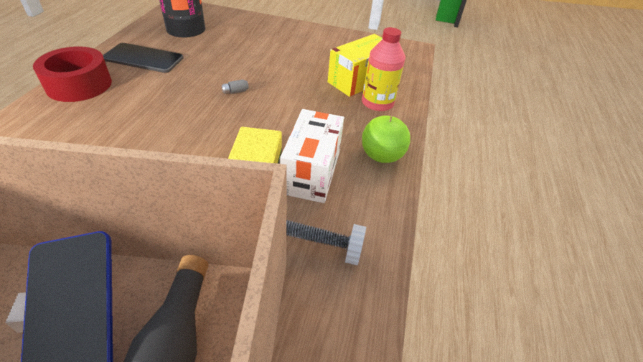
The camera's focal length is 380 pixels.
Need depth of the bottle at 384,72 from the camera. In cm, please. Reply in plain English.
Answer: That's 65.3 cm.
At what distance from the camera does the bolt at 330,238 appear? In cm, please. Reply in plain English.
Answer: I'd say 46.5 cm.
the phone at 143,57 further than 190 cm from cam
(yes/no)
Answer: No
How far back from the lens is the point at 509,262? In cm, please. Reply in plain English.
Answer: The point at 509,262 sits about 144.6 cm away.
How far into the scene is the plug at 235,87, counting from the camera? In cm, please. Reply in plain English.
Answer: It's about 70.2 cm away.
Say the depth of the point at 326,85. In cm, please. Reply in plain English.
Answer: The camera is 76.0 cm from the point at 326,85.
